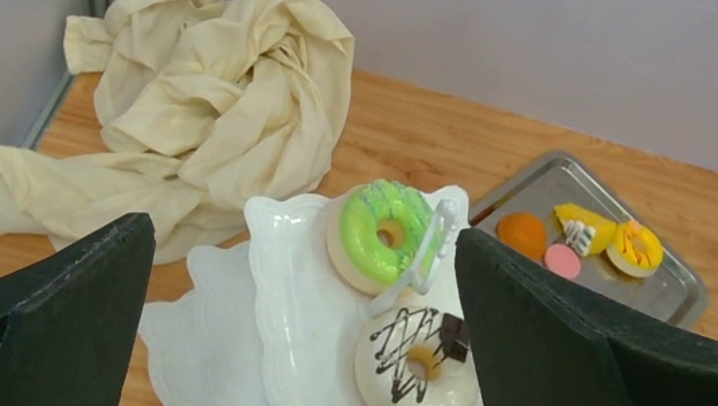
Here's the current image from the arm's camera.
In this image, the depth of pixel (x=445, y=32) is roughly 72.8 cm.
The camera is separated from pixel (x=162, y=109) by 59.0 cm.
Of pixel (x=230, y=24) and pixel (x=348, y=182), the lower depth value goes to pixel (x=230, y=24).
